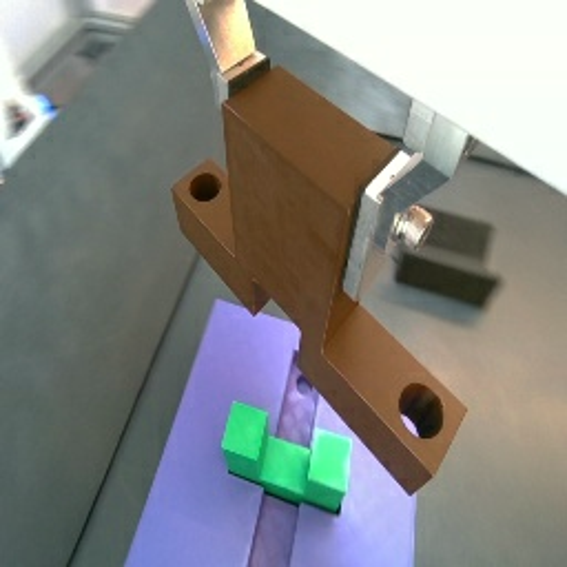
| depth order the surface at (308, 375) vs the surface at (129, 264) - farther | surface at (129, 264) |
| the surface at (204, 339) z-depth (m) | 0.377 |
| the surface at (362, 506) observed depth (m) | 0.303 |
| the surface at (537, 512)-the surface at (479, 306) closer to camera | surface at (537, 512) |
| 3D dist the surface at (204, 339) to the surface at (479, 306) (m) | 0.354 |
